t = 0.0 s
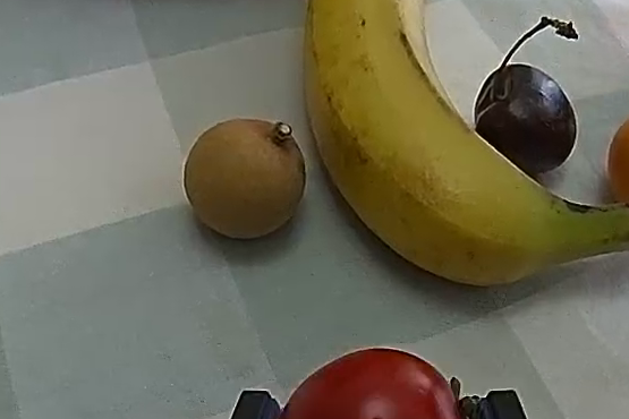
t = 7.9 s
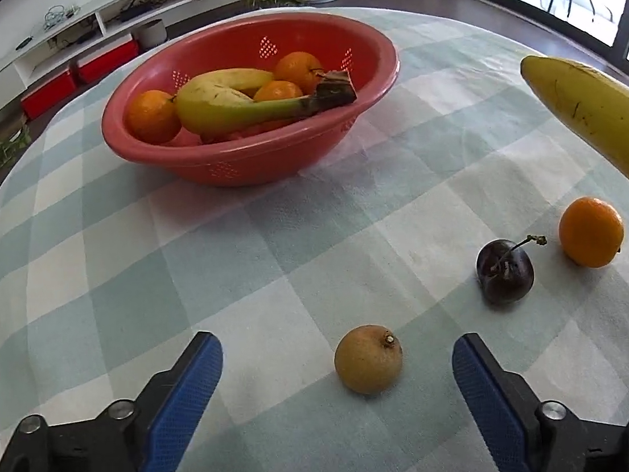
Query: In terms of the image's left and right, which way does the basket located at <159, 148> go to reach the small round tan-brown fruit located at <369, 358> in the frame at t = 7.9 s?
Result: right
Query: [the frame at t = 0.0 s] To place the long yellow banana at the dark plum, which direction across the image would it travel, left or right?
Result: right
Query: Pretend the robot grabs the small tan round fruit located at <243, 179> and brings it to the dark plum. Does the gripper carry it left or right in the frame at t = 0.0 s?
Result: right
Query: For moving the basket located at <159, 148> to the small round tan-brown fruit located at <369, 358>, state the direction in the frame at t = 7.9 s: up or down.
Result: down
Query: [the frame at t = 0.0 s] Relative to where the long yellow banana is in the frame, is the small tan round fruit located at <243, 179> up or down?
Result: down
